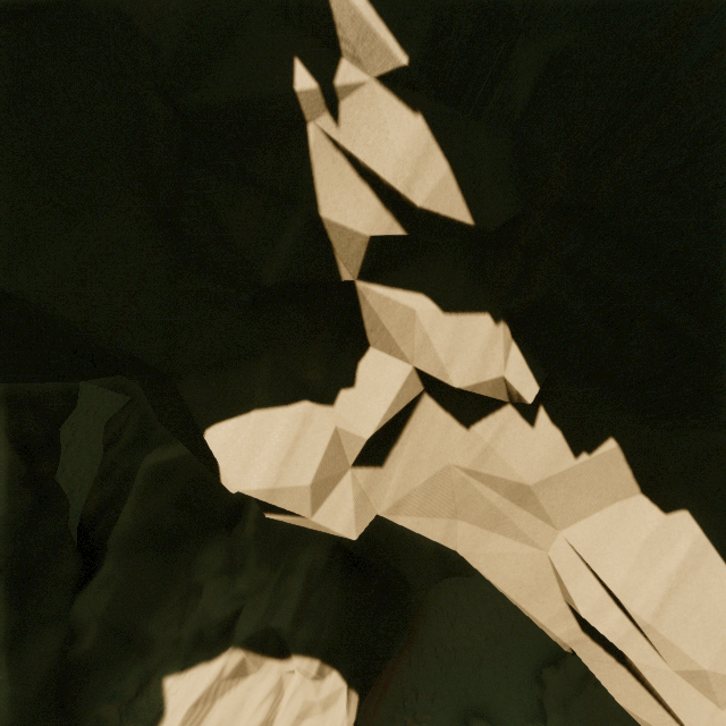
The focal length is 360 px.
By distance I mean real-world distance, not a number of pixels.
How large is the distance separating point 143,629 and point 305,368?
9245 millimetres

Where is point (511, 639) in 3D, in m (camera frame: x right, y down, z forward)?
(7.20, 13.44, 17.66)

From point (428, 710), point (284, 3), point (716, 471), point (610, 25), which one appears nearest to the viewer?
point (610, 25)

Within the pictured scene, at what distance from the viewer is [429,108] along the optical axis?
281cm

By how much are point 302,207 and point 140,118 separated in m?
2.01

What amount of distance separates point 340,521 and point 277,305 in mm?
2560

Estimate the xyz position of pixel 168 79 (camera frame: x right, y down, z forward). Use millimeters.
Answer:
(-1586, -2307, 2959)

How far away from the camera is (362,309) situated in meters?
3.69

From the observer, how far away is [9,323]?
14.3ft

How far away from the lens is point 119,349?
4809 mm

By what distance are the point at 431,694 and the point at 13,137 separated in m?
21.6

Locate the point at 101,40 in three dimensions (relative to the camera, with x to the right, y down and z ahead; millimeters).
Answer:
(-2418, -2985, 3357)

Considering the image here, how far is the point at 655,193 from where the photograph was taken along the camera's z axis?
9.05 ft

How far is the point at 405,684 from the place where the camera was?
15.7 metres

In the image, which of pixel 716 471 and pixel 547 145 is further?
pixel 716 471

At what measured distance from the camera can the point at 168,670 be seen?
28.7 feet

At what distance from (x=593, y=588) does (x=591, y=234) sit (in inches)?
161

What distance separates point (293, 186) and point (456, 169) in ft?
4.49

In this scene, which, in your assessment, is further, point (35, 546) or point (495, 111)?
point (35, 546)

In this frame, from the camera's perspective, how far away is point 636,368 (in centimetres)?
344

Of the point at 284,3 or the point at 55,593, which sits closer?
the point at 284,3

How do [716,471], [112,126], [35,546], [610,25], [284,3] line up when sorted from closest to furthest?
[610,25] < [284,3] < [112,126] < [716,471] < [35,546]

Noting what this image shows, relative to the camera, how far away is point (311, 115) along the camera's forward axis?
2.94 metres
